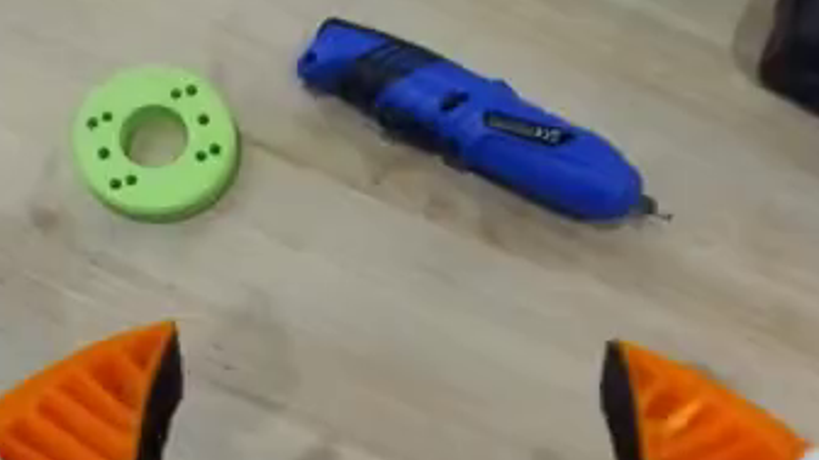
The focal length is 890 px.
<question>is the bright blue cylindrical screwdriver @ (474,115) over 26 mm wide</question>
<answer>yes</answer>
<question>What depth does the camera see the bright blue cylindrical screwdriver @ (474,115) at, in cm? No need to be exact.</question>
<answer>approximately 49 cm</answer>
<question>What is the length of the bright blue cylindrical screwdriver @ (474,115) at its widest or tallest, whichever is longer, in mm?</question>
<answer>approximately 221 mm</answer>
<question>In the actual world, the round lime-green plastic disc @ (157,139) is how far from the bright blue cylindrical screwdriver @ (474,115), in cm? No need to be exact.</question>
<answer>approximately 18 cm</answer>
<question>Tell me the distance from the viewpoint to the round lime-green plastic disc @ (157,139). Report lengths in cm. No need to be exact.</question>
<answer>approximately 51 cm</answer>
